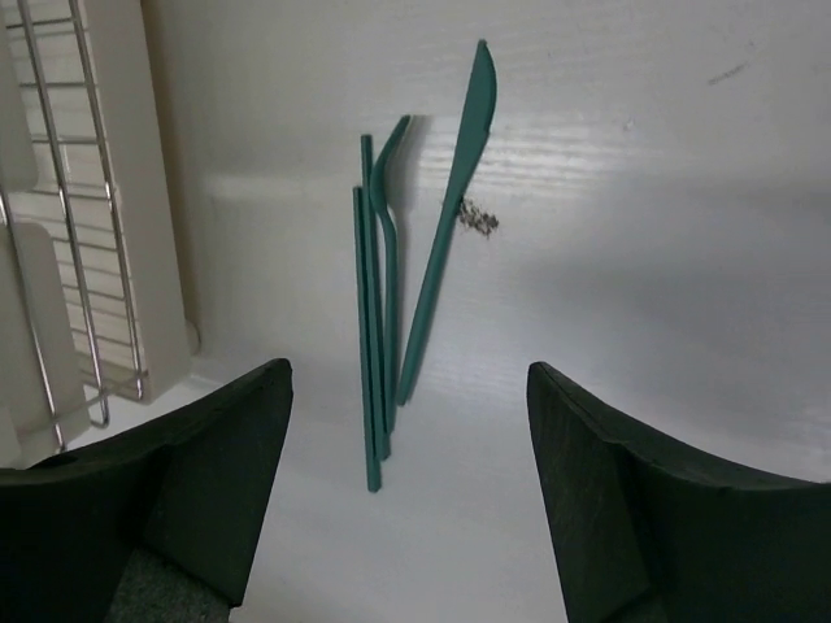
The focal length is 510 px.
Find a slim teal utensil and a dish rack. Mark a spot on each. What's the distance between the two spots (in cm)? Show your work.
Slim teal utensil: pixel (481, 104), depth ≈ 22.5 cm
Dish rack: pixel (99, 195), depth ≈ 28.3 cm
Difference across the image ≈ 21.0 cm
Depth difference = 28.3 - 22.5 = 5.8 cm
Total distance = sqrt(difference across the image^2 + depth difference^2) = sqrt(21.0^2 + 5.8^2) = 21.8 cm
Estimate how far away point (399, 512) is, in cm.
32.1
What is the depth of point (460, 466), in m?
0.289
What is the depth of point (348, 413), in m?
0.317
